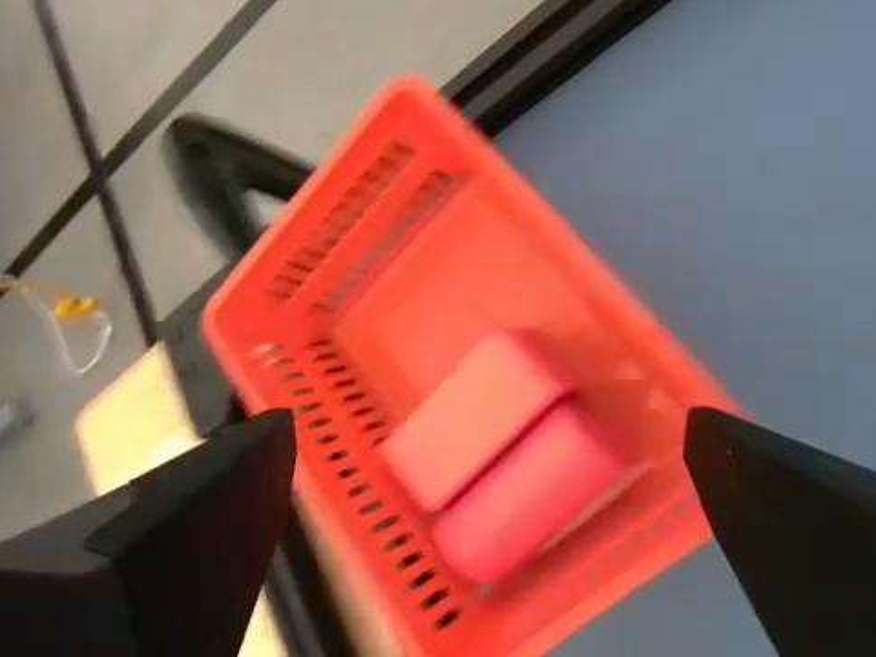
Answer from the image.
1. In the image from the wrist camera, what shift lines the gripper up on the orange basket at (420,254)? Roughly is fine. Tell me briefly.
Shift 2 cm left and 1 cm up.
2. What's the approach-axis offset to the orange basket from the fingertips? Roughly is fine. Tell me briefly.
Roughly 13 cm ahead of the tips.
